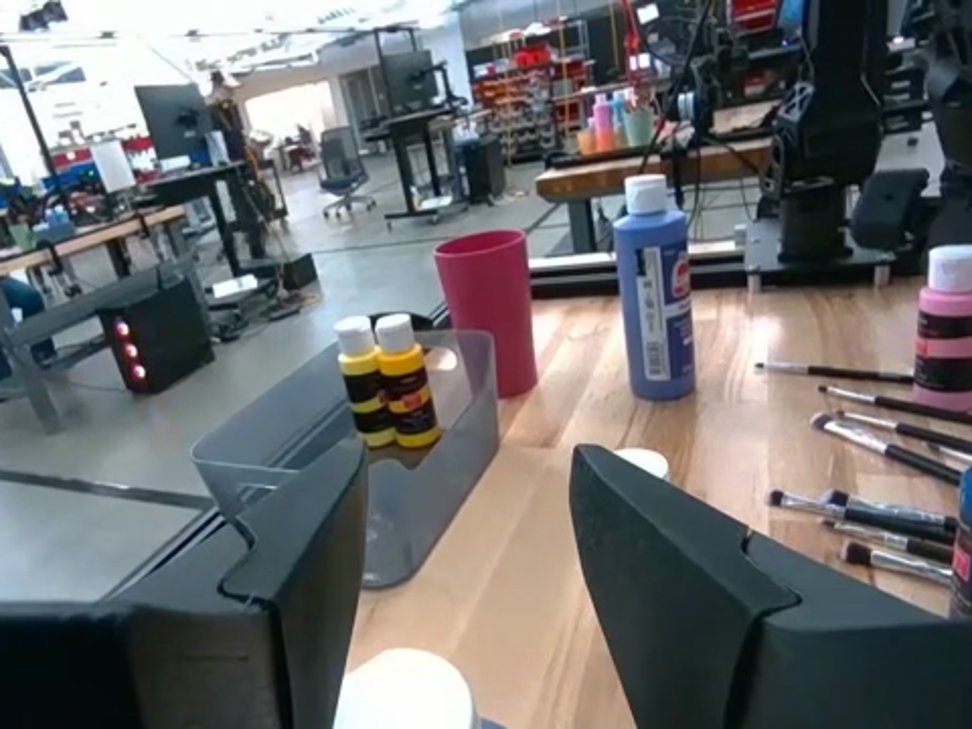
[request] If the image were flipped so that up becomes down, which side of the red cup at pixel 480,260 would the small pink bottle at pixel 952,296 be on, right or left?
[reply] right
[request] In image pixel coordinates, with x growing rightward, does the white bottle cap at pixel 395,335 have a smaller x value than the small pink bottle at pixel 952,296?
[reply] yes
